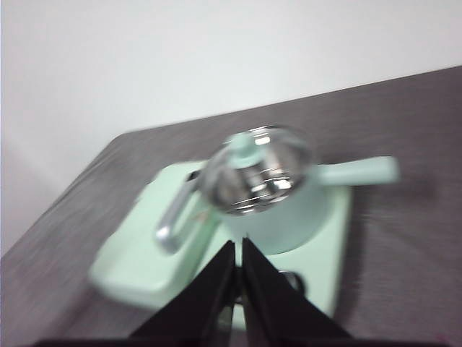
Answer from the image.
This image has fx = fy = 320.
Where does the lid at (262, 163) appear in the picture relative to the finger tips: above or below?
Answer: Above.
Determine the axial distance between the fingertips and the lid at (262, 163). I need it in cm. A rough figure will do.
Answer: Approx. 27cm.
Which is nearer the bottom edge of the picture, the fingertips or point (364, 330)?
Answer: Point (364, 330).
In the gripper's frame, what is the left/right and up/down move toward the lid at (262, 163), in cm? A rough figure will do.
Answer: Right: 3cm; down: 6cm.
